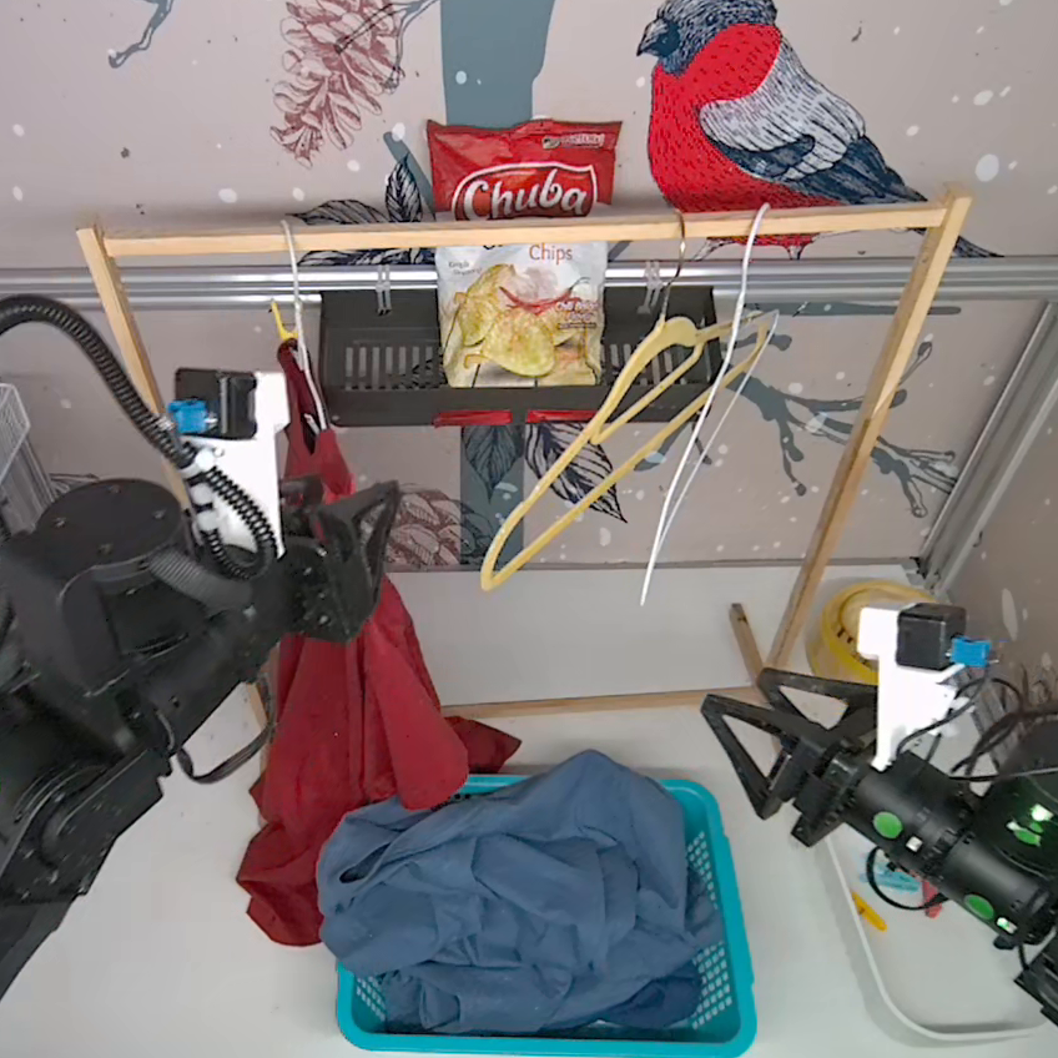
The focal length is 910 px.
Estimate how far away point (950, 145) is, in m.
0.88
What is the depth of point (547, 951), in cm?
79.4
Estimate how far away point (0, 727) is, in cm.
37.7
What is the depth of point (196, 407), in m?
0.42
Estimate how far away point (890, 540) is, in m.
1.24
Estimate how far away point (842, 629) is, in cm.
112.8
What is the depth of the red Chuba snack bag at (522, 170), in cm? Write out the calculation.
Edges: (427, 170), (616, 170)
Real size ≈ 18.0 cm
Size in the image = 616 - 427 = 189 px
Depth = focal length * real size / size in the image = 910 * 18.0 / 189 = 86.7 cm
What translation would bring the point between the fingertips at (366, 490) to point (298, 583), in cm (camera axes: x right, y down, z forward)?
-2.7, 6.1, -7.8
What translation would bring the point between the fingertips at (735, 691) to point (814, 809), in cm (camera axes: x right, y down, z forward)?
2.1, 6.3, -7.9
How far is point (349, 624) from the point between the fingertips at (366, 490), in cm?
11.1
